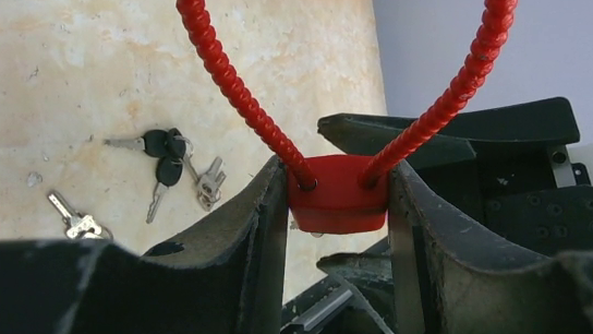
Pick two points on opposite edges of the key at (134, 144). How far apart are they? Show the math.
Actual size ≈ 4.6 cm
Edges: (105, 144), (166, 144)
Size in pixels = 166 - 105 = 61 px
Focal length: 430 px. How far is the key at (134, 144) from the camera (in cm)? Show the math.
Distance = focal length * actual size / size in pixels = 430 * 4.6 / 61 = 32.4 cm
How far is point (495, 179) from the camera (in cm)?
20.3
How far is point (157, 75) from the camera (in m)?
0.347
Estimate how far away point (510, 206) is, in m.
0.194
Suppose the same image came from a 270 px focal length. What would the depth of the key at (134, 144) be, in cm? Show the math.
Distance = focal length * actual size / size in pixels = 270 * 4.6 / 61 = 20.4 cm
